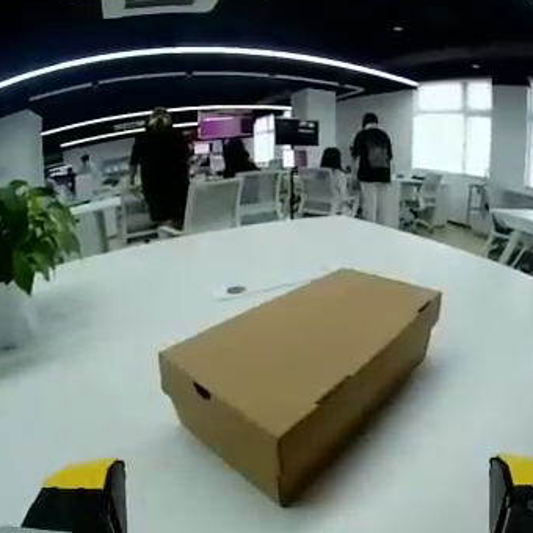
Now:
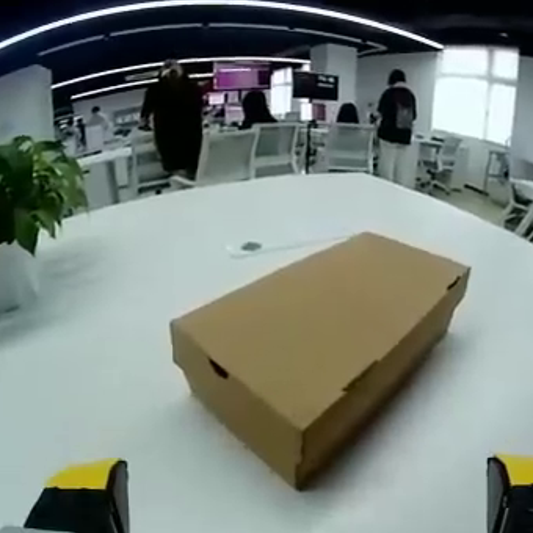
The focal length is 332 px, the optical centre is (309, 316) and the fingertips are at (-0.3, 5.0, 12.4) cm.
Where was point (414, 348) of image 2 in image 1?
[392, 368]
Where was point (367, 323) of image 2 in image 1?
[341, 345]
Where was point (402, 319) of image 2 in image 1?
[374, 340]
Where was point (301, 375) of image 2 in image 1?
[278, 392]
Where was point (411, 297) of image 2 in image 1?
[383, 321]
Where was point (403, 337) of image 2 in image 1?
[375, 355]
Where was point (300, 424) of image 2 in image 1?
[275, 432]
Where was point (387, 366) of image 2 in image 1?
[364, 383]
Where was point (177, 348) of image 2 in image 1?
[165, 376]
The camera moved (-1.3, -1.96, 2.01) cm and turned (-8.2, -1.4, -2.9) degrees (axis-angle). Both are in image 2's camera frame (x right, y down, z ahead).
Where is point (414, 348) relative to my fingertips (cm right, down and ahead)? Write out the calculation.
Match in image 1: (392, 368)
Lens distortion: small
Without the rotation = (392, 368) rotated by (8.2, 1.4, 2.9) degrees = (398, 325)
Disparity in y = 325 - 348 = -23 px
Pixels from centre = 325 - 316 = 9 px
Depth = (focal length · move down - pixels from centre · move ahead) / disparity = (332 · (-1.96) - 9 · 2.01) / (-23) = (-650.72 - 18.09) / (-23) = -668.81 / (-23) = 29.1 cm
Right of the camera ≈ 9.6 cm
Down from the camera ≈ 2.9 cm
From the fingertips = (right, down, depth) - fingertips = (9.6, 2.9, 29.1) - (-0.3, 5.0, 12.4) = (9.9, -2.1, 16.7) cm
Would the fingertips close on that exact spot? no
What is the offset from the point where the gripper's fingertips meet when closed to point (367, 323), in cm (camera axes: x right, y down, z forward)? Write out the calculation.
Match in image 1: (341, 345)
Lens distortion: small
Without the rotation = (341, 345) rotated by (8.2, 1.4, 2.9) degrees = (349, 299)
Disparity in y = 299 - 323 = -24 px
Pixels from centre = 299 - 316 = -17 px
Depth = (focal length · move down - pixels from centre · move ahead) / disparity = (332 · (-1.96) - (-17) · 2.01) / (-24) = (-650.72 - (-34.17)) / (-24) = -616.55 / (-24) = 25.7 cm
Right of the camera = (x - centre x) · depth / focal length = (367 - 309) · 25.7 / 332 = 4.5 cm
Down from the camera = (y - centre y) · depth / focal length = (323 - 316) · 25.7 / 332 = 0.5 cm
From the fingertips = (right, down, depth) - fingertips = (4.5, 0.5, 25.7) - (-0.3, 5.0, 12.4) = (4.8, -4.5, 13.3) cm
Would the fingertips close on that exact spot? no
